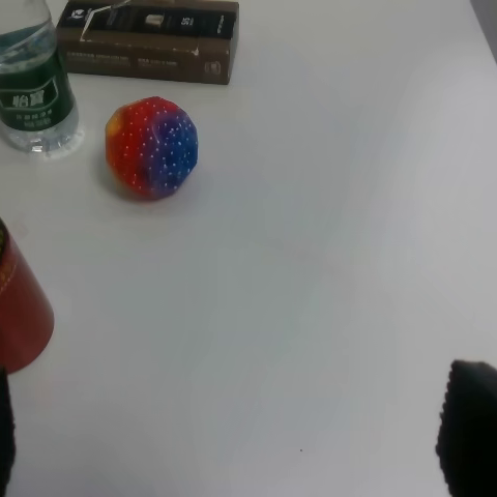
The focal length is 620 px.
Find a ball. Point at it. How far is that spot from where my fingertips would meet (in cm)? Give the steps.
Where the fingertips would meet: at (239, 412), depth ≈ 12.0 cm
Ball: at (151, 147), depth ≈ 42.1 cm
Ahead = object depth - fingertip depth = 42.1 - 12.0 = 30.1 cm
Right of the fingertips ≈ -4.7 cm
Down from the fingertips ≈ -10.2 cm
Straight-line distance = √(ahead² + right² + down²) = √(30.1² + (-4.7)² + (-10.2)²) = 32.1 cm
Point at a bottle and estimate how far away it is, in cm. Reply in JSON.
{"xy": [20, 71], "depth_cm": 43.3}
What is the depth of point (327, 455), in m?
0.353
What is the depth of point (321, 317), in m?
0.405
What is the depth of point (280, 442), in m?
0.358
